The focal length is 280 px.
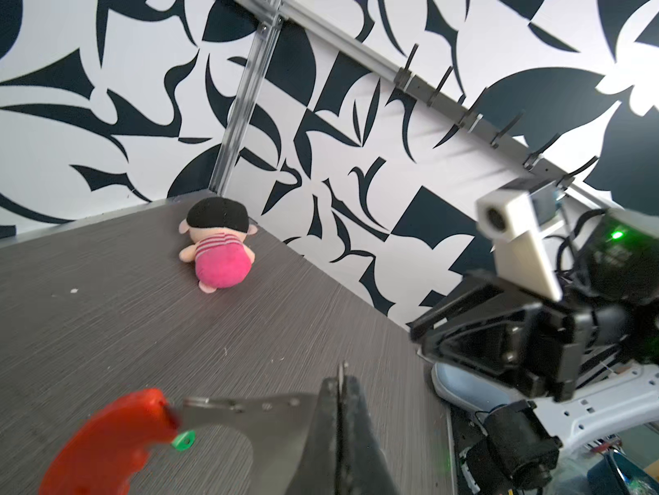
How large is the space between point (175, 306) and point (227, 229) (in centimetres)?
15.3

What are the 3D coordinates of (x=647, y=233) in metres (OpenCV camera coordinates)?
(0.233, -0.010, 0.194)

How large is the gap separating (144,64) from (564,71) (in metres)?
0.747

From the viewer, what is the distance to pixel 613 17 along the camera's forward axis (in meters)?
0.450

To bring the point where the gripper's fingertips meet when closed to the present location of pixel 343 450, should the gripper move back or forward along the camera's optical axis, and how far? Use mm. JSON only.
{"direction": "back", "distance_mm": 27}

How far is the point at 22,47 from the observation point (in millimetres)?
326

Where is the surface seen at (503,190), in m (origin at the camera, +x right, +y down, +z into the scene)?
(0.132, -0.041, 0.205)

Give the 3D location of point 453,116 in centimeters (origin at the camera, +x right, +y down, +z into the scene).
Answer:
(25.4, -24.9, 54.6)

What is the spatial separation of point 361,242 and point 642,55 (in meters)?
0.620

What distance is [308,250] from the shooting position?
788 mm

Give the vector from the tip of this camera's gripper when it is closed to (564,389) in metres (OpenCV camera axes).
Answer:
(0.163, 0.045, 0.096)

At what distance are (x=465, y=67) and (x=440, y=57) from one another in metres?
0.054

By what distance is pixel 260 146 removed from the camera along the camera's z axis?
0.732 metres

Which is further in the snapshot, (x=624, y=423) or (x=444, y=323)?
(x=624, y=423)

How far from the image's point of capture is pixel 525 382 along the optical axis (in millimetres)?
204

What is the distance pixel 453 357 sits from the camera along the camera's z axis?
20.8 centimetres

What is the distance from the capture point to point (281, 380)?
434 millimetres

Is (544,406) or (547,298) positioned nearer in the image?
(547,298)

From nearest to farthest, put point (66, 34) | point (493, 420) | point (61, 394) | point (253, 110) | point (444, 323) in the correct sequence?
1. point (444, 323)
2. point (61, 394)
3. point (66, 34)
4. point (493, 420)
5. point (253, 110)

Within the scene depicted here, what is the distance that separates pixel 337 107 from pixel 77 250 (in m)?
0.551

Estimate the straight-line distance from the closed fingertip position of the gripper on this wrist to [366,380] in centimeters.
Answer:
45.9

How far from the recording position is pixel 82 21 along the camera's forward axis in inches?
14.09

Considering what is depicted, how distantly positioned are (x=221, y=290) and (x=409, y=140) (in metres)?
0.491

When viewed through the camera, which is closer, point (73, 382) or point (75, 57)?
point (73, 382)

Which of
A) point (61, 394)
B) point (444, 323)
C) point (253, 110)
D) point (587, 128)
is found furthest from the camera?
point (253, 110)

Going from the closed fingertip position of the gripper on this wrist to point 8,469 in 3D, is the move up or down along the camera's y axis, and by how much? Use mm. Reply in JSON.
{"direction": "down", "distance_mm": 129}

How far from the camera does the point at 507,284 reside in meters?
0.223
